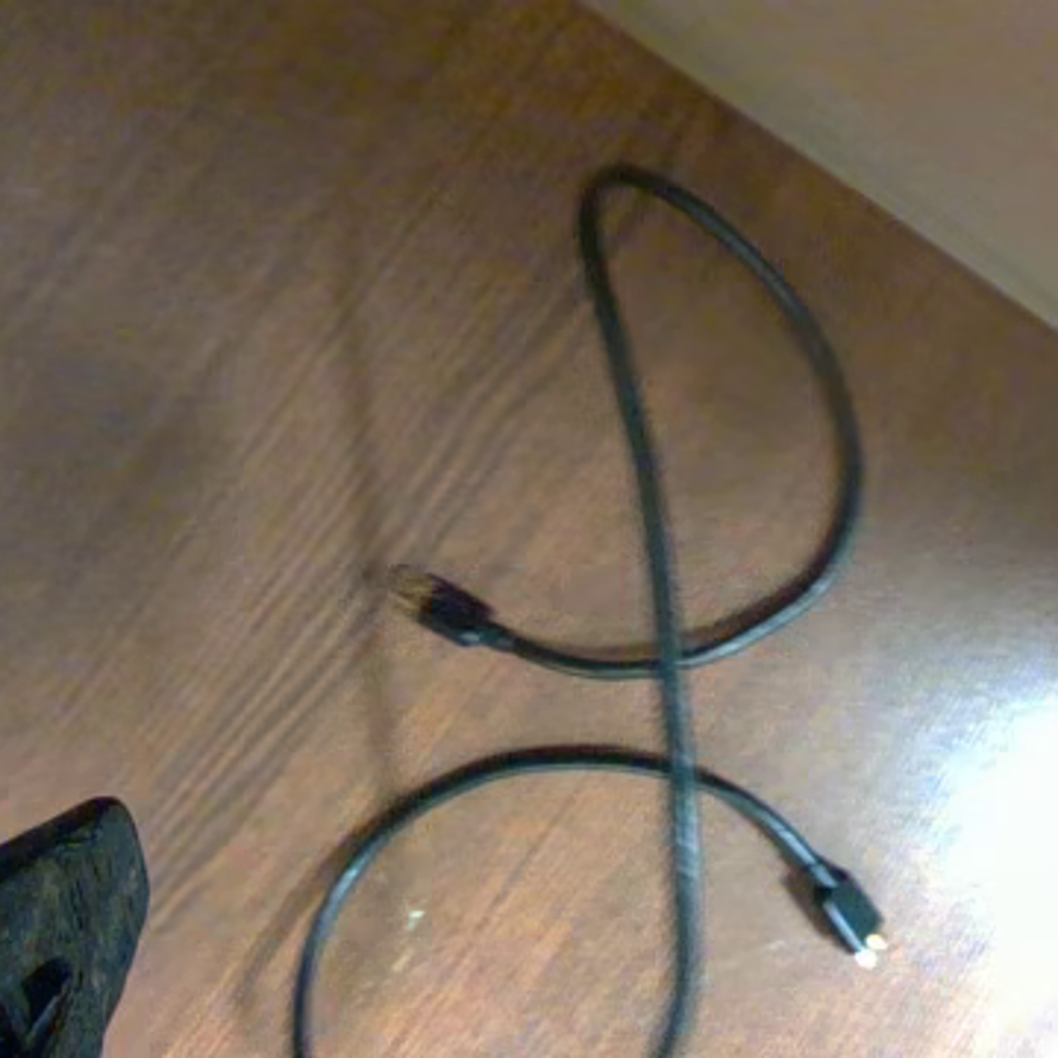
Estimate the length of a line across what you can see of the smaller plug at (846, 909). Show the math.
Physical size ≈ 3.3 cm
Edge pixels: (815, 871), (881, 953)
Apparent size = √((881 - 815)² + (953 - 871)²) = 105 px
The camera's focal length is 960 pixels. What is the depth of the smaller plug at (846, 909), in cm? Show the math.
Distance from the camera = focal length × physical size / apparent size = 960 × 3.3 / 105 = 30.2 cm
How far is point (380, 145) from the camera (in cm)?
30.7
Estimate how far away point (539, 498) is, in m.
0.303
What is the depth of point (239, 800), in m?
0.295
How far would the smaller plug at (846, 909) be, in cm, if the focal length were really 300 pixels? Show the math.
Distance from the camera = focal length × physical size / apparent size = 300 × 3.3 / 105 = 9.4 cm
